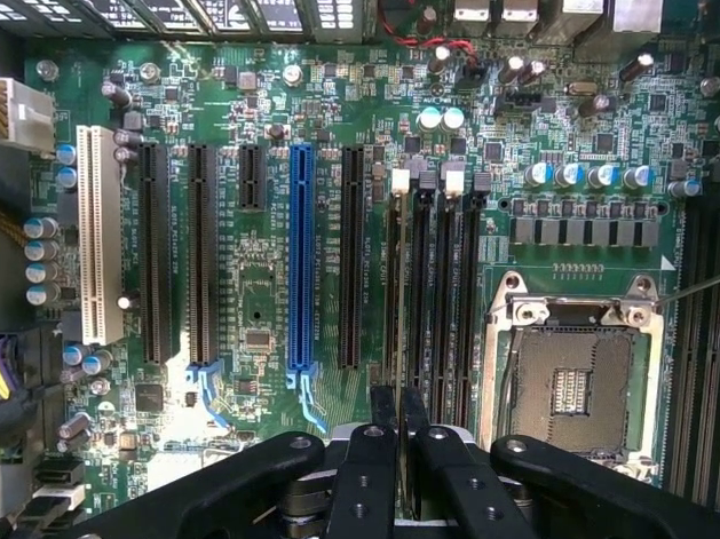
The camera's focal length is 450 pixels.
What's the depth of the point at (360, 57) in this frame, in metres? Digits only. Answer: 0.182
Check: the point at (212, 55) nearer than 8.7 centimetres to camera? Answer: no
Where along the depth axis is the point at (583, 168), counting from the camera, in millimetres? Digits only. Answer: 186
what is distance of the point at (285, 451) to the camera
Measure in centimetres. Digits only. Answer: 10.0
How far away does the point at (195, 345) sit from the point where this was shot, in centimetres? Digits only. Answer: 18.1
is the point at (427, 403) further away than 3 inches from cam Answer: yes
